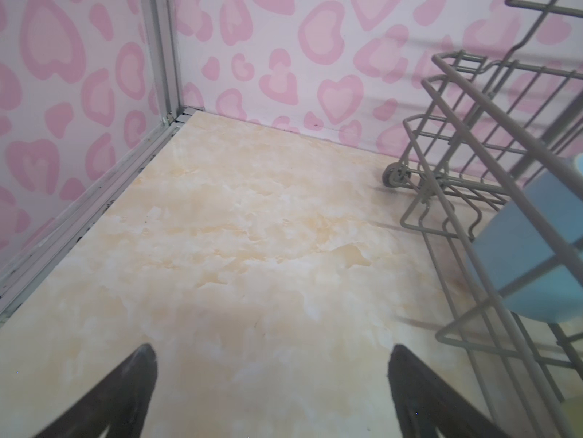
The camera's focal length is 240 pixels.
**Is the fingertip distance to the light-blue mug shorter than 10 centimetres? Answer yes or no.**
No.

